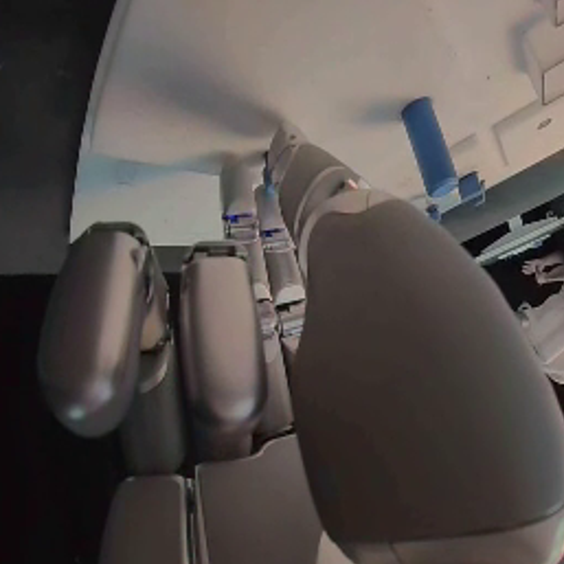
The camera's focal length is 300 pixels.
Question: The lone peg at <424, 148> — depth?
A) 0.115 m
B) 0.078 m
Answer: A

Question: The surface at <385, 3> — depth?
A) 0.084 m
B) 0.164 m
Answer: A

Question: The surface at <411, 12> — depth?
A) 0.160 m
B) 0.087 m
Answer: B

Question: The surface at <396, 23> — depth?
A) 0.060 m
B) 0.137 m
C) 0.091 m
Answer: C

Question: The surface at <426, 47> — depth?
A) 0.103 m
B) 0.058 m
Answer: A

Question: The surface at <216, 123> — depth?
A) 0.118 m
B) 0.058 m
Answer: A

